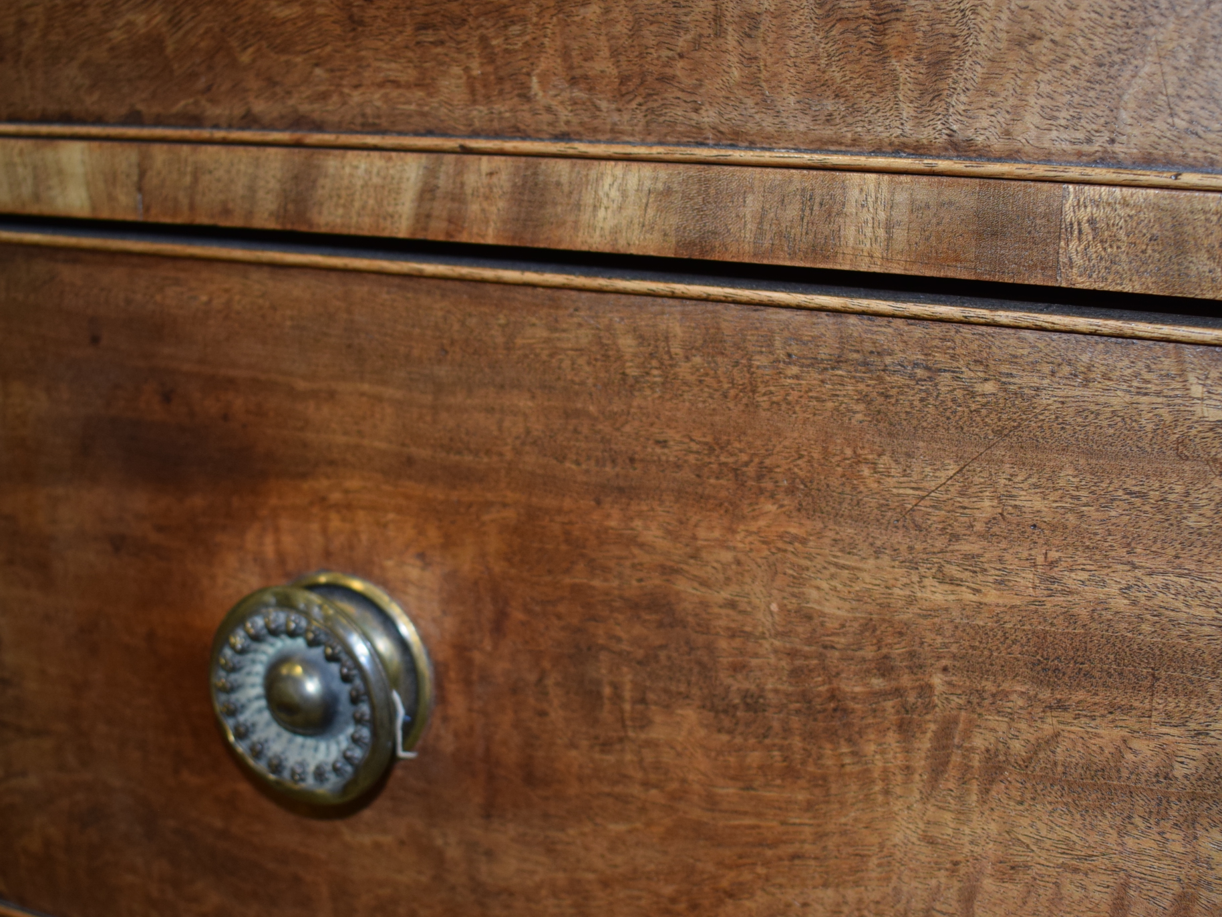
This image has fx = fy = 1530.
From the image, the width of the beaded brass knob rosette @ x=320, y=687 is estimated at 0.040 m.
